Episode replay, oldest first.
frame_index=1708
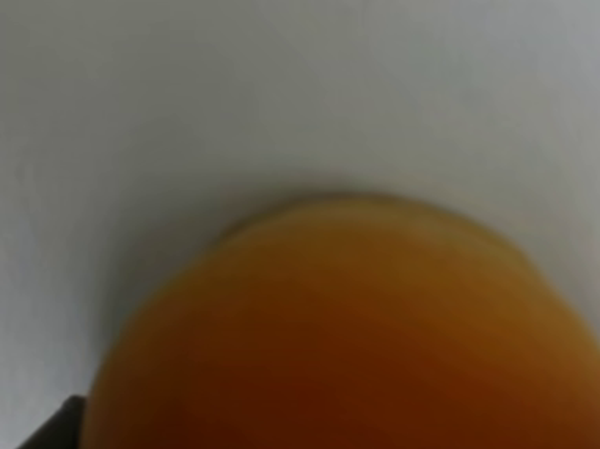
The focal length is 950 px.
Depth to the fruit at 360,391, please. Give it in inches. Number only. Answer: 3.4
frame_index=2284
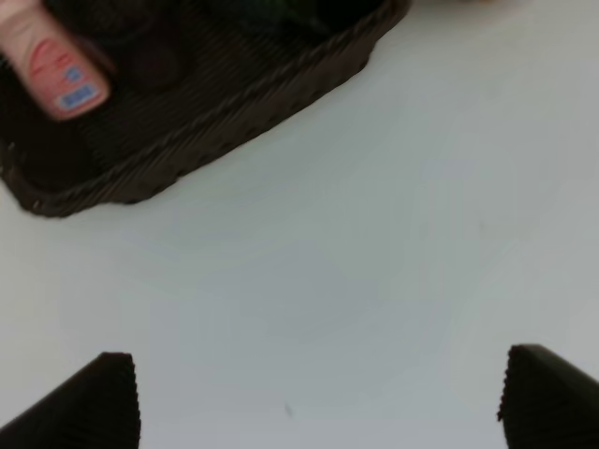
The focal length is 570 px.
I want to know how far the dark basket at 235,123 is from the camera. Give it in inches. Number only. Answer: 14.7
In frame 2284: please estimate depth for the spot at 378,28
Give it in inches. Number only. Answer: 14.3
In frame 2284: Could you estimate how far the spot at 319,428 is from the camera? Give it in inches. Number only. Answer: 16.4
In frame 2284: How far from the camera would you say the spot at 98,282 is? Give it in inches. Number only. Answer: 17.9
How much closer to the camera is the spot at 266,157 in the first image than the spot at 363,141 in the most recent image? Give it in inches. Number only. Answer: 13.1
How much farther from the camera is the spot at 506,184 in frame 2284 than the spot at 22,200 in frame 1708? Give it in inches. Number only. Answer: 12.2
